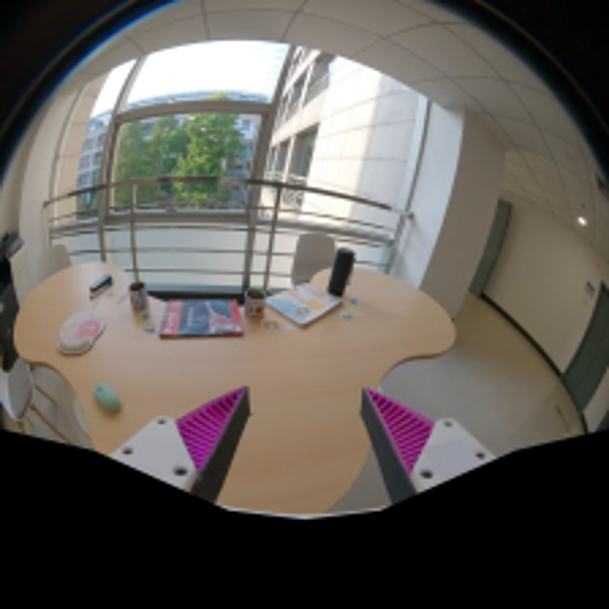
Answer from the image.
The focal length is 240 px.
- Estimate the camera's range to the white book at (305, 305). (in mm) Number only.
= 943
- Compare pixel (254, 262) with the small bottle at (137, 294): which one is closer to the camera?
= small bottle at (137, 294)
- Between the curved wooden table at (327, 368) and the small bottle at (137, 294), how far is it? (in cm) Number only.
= 68.6
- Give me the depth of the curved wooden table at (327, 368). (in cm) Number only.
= 68.5
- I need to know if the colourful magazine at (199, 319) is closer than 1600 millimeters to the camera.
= yep
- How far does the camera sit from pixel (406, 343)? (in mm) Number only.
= 870
